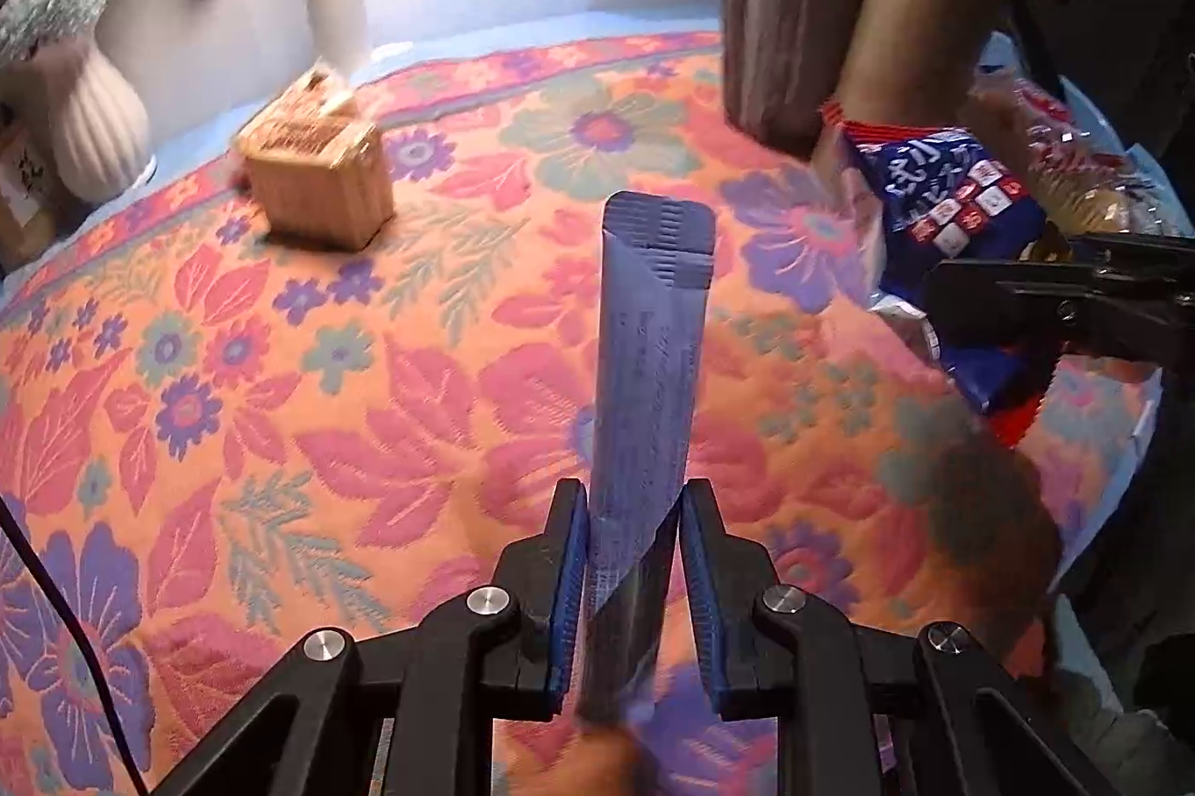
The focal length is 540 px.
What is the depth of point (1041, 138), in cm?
22.6
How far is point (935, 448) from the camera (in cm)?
19.5
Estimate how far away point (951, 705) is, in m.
0.05
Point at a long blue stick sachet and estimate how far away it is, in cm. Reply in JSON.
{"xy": [655, 258], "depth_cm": 10.1}
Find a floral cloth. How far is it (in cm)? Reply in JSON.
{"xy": [241, 444], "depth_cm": 17.8}
